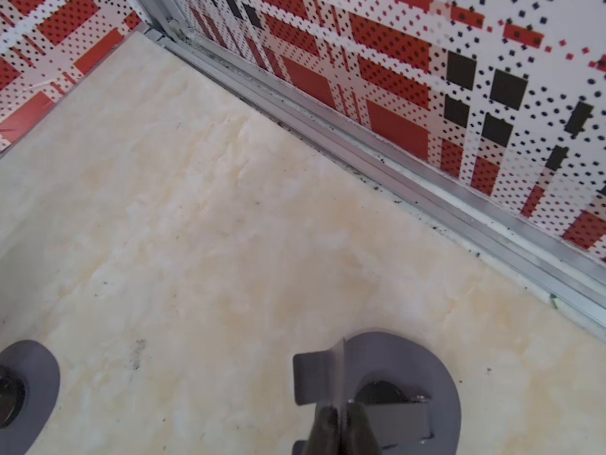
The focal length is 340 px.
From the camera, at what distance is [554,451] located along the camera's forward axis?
0.528 ft

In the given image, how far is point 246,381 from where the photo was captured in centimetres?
22.9

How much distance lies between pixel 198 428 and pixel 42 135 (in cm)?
35.9

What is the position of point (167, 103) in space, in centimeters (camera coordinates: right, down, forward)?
(-13.7, -11.8, 37.1)

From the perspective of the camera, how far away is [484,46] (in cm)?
18.2

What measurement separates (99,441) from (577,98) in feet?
1.161

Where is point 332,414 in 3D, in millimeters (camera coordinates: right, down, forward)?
(8, 46, 86)

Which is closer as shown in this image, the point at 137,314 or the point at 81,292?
the point at 137,314

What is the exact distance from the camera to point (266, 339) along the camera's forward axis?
0.236m

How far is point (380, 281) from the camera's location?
0.227 m

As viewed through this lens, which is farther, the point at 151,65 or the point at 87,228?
the point at 151,65

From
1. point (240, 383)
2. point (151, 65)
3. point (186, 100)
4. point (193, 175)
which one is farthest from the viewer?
point (151, 65)

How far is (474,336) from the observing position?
195 millimetres

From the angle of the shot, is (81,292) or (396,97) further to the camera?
(81,292)

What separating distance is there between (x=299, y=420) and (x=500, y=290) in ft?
0.482

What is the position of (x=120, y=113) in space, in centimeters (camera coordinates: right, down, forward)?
(-19.1, -11.1, 38.8)

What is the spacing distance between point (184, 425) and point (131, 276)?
12.3 cm

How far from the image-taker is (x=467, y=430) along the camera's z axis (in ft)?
0.581

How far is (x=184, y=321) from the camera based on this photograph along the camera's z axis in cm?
26.2

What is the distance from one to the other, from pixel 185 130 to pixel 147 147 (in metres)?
0.042

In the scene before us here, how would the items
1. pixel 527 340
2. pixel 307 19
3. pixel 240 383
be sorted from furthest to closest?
pixel 307 19 → pixel 240 383 → pixel 527 340

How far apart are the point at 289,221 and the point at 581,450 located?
0.726ft

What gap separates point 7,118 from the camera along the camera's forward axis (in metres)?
0.453
